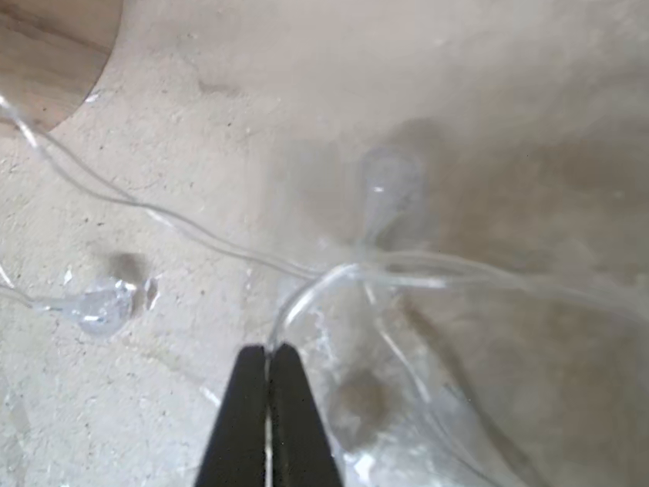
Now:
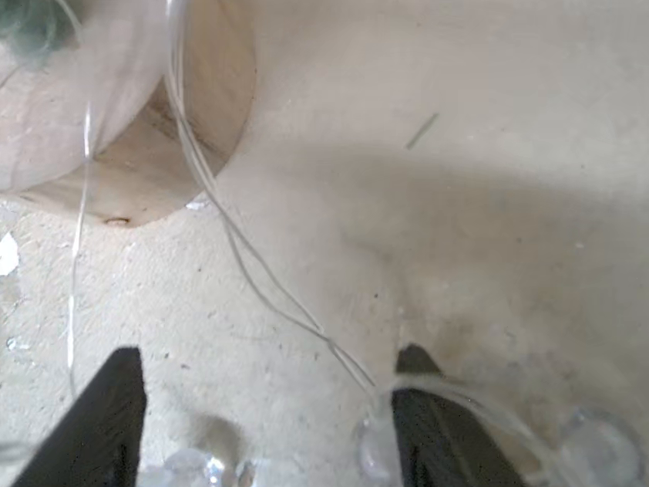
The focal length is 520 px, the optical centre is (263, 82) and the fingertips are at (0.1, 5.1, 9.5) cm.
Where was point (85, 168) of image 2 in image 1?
out of view
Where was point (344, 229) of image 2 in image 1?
[201, 79]
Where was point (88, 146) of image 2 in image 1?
out of view
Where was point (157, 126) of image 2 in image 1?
[12, 28]
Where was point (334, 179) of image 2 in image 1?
[190, 41]
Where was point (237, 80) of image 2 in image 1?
out of view
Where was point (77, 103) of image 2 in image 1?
out of view
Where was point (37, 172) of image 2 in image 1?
out of view
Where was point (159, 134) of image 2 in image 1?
[19, 35]
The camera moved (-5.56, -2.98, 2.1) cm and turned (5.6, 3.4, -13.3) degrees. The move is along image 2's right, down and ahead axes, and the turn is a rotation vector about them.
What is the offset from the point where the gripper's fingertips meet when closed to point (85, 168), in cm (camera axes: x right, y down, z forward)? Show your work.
Same point in image 1: out of view, so can't triangulate
Depth by eye ~ 13.1 cm
Right of the camera ~ -4.5 cm
Down from the camera ~ 2.0 cm
From the fingertips = (right, down, depth) - fingertips = (-4.5, 2.0, 13.1) - (0.1, 5.1, 9.5) = (-4.6, -3.1, 3.6) cm
Between the fingers? no
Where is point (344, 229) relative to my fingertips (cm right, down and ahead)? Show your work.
Same point in image 1: (201, 79)
Lens distortion: small
Without the rotation = (201, 79) rotated by (-5.6, -3.4, 13.3) degrees = (166, 112)
Disparity in x = 166 - 344 = -178 px
Pixels from centre = 166 - 263 = -97 px
Depth = (focal length * move right - pixels from centre * move ahead) / disparity = (520 * (-5.56) - (-97) * 2.1) / (-178) = (-2891.2 - (-203.7)) / (-178) = -2687.5 / (-178) = 15.1 cm
Right of the camera ~ 2.3 cm
Down from the camera ~ 4.0 cm
From the fingertips = (right, down, depth) - fingertips = (2.3, 4.0, 15.1) - (0.1, 5.1, 9.5) = (2.2, -1.1, 5.6) cm
Between the fingers? no
